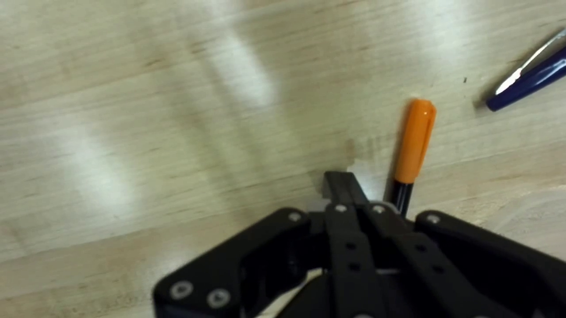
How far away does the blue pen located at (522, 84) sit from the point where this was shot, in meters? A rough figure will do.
It's 0.14 meters away.
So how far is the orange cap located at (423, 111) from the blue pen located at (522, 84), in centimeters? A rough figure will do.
Approximately 4 centimeters.
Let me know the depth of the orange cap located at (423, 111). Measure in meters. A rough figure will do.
It's about 0.15 meters away.
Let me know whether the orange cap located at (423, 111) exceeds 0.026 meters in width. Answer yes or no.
no
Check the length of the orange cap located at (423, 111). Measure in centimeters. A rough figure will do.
Around 4 centimeters, longest side.
